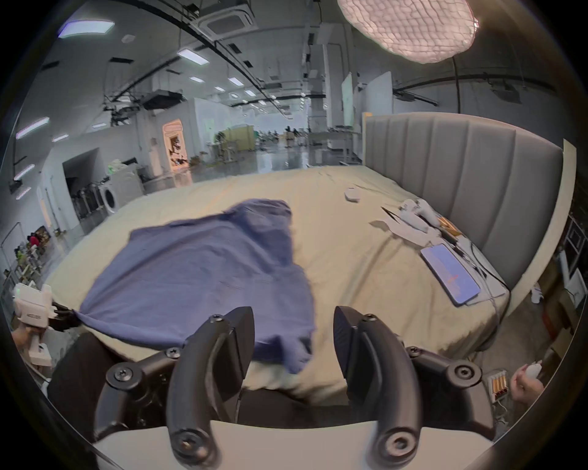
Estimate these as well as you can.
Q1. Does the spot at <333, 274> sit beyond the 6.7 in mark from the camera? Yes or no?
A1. Yes

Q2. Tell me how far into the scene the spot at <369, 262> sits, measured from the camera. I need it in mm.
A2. About 321 mm.

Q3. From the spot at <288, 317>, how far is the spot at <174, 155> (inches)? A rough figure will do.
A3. The distance is about 347 in.

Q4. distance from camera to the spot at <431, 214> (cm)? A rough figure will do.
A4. I'd say 42 cm.

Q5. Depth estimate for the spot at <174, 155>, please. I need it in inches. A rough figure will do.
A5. It's 240 in away.

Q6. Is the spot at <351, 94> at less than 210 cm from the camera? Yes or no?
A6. No

